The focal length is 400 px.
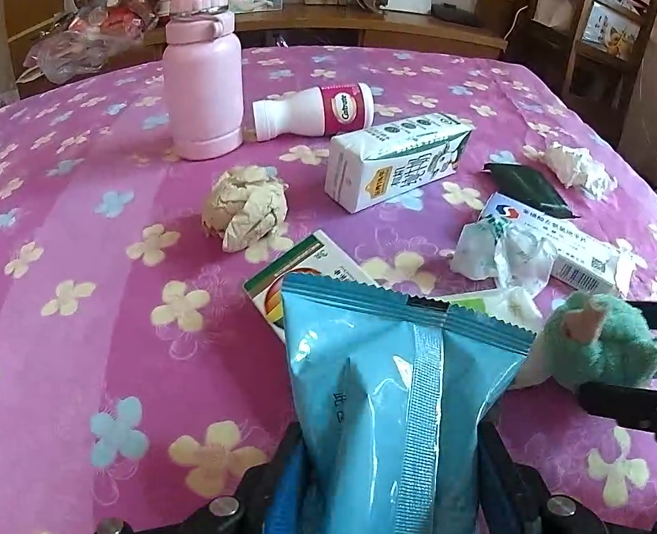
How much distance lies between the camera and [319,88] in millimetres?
335

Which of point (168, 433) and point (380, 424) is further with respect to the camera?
point (168, 433)

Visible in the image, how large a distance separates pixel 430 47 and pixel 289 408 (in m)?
1.421

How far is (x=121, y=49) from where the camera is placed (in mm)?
1039

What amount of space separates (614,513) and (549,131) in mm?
461

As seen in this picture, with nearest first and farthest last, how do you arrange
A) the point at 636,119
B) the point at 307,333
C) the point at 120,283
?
the point at 307,333 → the point at 120,283 → the point at 636,119

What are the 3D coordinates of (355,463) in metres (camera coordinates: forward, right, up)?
(0.084, 0.006, -0.046)

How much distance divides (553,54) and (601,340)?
56.91 inches

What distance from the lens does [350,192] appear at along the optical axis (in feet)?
0.870

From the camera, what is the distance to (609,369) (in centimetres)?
14.3

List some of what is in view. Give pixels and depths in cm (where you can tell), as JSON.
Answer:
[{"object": "blue packet", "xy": [382, 468], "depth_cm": 8.5}, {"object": "floral bench", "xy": [36, 289]}]

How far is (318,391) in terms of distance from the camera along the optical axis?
102mm

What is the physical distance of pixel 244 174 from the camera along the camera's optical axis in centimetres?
23.8

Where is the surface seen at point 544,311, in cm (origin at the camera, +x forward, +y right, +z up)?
(21.9, 13.5, -2.5)

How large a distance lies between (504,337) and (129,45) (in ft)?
4.645

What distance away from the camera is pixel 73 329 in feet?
0.670

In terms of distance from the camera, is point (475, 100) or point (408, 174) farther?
point (475, 100)

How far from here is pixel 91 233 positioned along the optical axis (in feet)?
0.876
